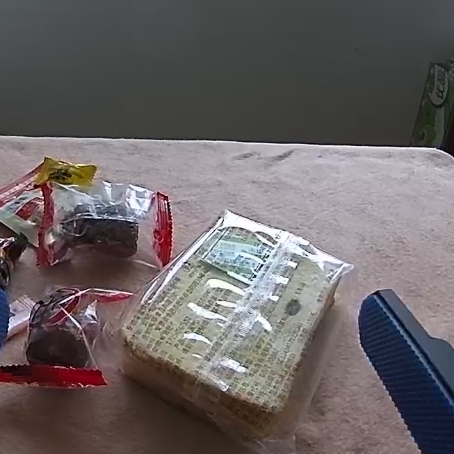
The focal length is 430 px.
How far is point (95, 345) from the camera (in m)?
0.203
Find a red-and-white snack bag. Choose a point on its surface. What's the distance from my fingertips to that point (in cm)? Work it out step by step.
Where the fingertips would meet: pixel (183, 285), depth ≈ 12.9 cm
Red-and-white snack bag: pixel (109, 219), depth ≈ 24.7 cm
Forward = object depth − fingertip depth = 24.7 − 12.9 = 11.8 cm
Right of the fingertips ≈ -4.2 cm
Down from the fingertips ≈ -0.6 cm
Straight-line distance = √(forward² + right² + down²) = √(11.8² + (-4.2)² + (-0.6)²) = 12.5 cm
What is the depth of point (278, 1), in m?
0.739
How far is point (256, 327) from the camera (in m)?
0.178
